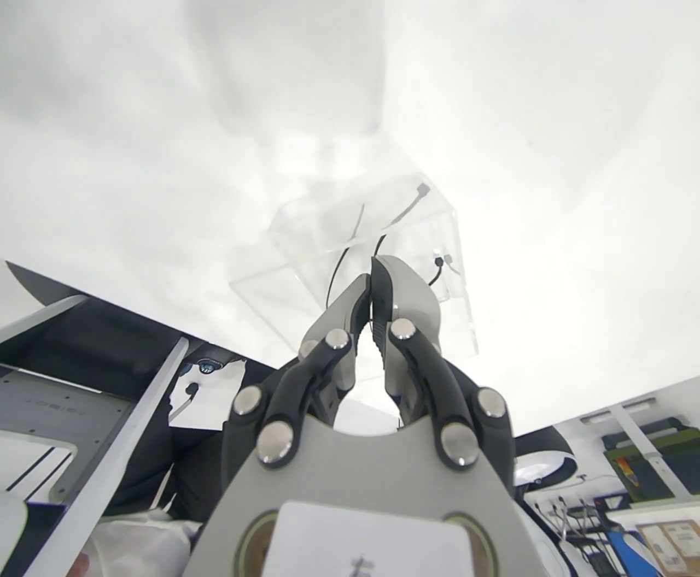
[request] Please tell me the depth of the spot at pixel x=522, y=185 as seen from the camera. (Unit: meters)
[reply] 0.123 meters
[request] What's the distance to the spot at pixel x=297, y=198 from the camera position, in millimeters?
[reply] 125 millimeters
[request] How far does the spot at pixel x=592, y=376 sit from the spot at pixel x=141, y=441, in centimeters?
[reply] 104.8 centimeters
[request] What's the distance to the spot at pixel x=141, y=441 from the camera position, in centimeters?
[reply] 69.0 centimeters
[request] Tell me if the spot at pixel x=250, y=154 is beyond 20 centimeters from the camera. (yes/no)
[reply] no
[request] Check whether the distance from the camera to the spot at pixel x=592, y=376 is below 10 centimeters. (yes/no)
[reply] no
